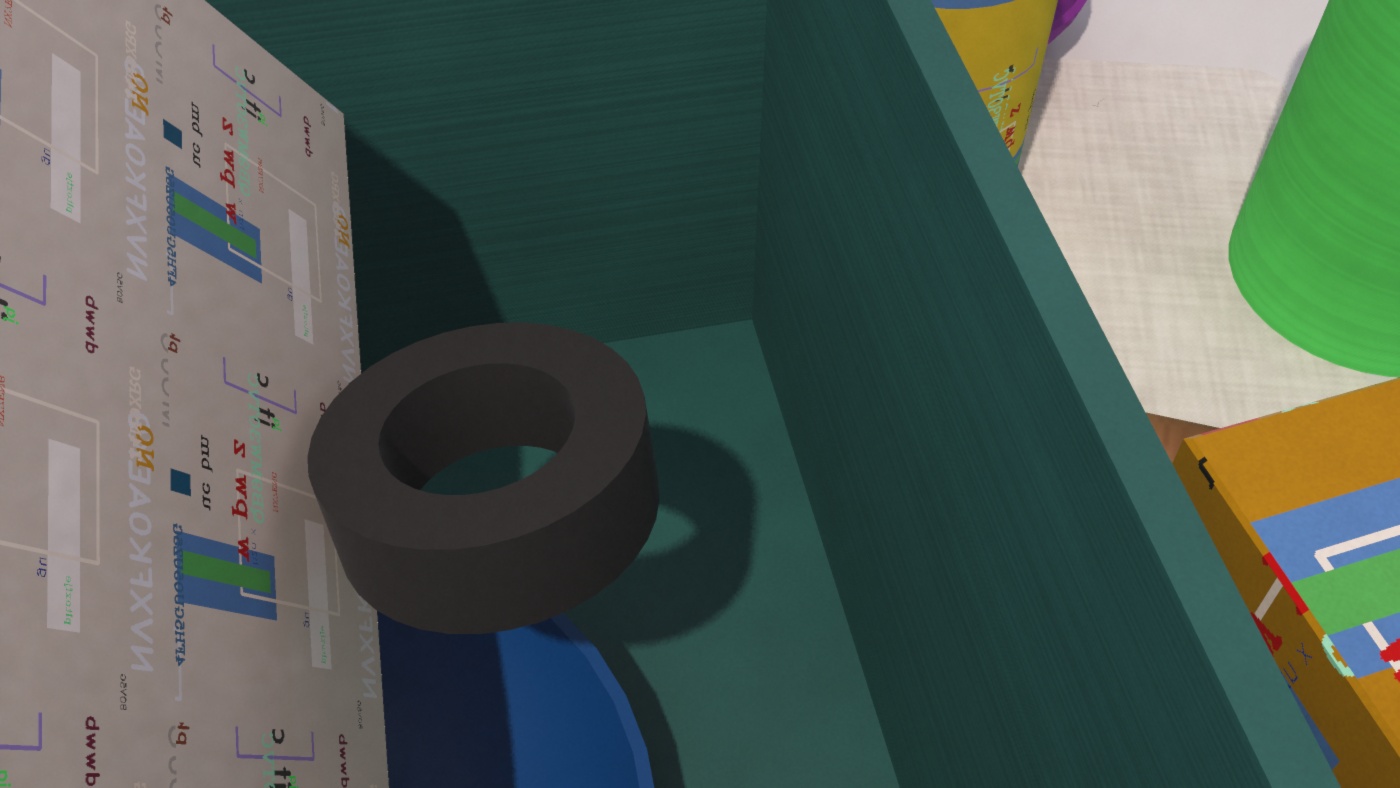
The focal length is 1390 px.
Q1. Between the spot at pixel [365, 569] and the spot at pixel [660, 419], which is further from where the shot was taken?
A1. the spot at pixel [660, 419]

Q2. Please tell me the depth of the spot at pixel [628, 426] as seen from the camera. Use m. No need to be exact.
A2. 0.22 m

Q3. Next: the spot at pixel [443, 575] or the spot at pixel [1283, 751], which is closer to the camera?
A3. the spot at pixel [1283, 751]

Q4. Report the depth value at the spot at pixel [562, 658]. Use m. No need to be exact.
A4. 0.31 m

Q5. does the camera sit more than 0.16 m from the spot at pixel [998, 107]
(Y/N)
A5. Y

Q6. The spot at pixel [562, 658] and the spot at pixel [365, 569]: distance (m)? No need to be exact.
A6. 0.10 m

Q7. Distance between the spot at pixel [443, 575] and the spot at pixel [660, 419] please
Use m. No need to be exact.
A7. 0.19 m

